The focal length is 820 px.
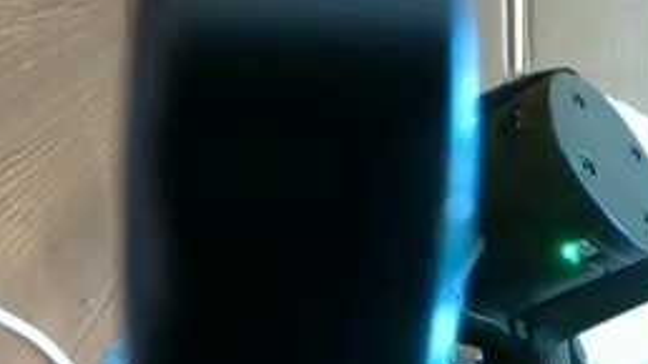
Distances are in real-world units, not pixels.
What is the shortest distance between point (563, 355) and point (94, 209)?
2.038 feet

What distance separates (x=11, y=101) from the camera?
683 millimetres

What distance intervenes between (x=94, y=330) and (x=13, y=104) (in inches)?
10.23

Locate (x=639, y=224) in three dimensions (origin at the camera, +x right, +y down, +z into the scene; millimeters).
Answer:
(86, 12, 240)

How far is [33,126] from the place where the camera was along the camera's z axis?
28.15 inches

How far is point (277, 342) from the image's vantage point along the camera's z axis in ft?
0.164

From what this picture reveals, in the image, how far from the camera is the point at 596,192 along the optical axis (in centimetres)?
23.0

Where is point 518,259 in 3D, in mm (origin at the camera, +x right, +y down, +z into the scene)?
(54, 23, 244)

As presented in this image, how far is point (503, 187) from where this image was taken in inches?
9.27

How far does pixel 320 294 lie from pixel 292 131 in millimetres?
10

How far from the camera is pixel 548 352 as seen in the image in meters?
0.283

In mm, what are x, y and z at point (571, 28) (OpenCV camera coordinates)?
(258, -162, 924)

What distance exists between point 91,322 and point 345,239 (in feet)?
2.658

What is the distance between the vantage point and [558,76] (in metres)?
0.249

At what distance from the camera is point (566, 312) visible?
26.7 cm

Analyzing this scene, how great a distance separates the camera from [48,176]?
74.2 centimetres
